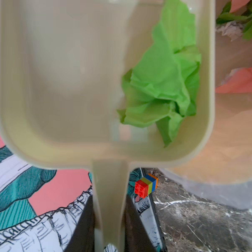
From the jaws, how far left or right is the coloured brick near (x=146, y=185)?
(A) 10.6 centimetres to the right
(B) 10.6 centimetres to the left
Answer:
A
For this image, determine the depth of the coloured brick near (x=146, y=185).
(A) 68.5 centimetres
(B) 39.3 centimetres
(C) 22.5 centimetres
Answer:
B
